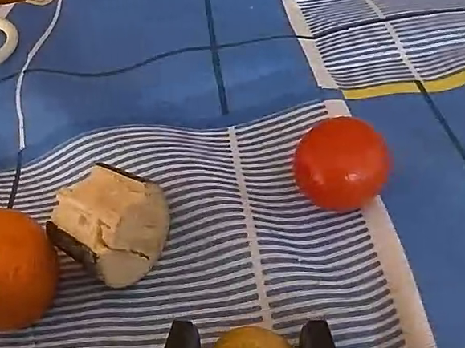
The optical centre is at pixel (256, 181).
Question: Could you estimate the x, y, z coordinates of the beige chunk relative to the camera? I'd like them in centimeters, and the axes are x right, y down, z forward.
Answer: (-3.8, 0.5, 13.1)

